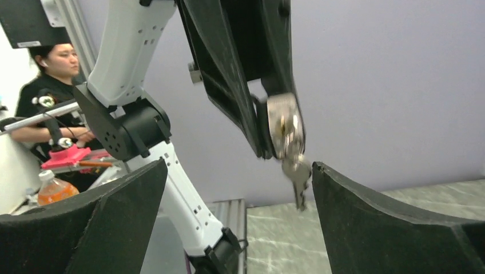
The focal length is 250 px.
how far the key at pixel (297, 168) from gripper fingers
around 0.044 m

